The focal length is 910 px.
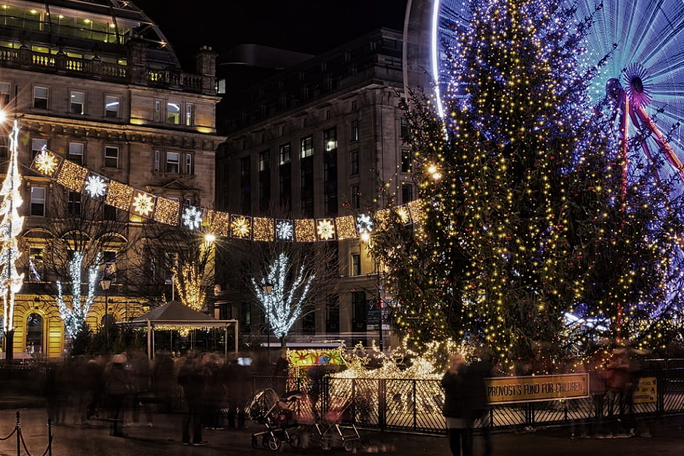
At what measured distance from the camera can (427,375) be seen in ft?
78.2

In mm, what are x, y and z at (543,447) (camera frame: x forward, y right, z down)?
(18198, 4032, 4380)

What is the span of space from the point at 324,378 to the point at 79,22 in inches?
2267

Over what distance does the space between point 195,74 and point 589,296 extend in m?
54.0

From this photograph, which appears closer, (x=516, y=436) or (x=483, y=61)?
(x=516, y=436)

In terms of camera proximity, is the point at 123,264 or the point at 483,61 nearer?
the point at 483,61

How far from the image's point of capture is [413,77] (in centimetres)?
2633

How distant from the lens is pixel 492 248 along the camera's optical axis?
23.2 metres

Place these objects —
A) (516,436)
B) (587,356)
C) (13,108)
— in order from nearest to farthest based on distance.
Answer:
1. (516,436)
2. (587,356)
3. (13,108)

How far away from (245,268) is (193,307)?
55.0 feet

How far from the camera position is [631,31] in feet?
101

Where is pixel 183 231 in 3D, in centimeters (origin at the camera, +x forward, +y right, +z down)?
(6051, -1054, 26)

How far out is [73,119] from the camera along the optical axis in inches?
2624

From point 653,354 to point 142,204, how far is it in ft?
53.9

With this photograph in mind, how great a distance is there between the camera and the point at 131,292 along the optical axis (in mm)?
63098

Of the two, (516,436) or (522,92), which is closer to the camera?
(516,436)

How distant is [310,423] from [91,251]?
44.8 m

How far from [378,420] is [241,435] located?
3290 millimetres

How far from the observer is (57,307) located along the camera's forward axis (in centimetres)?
6367

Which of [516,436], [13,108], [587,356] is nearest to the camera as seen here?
[516,436]

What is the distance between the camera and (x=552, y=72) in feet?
83.0

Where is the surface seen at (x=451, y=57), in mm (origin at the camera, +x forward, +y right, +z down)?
(25860, 3115, -4844)

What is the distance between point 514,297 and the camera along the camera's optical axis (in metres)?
23.1
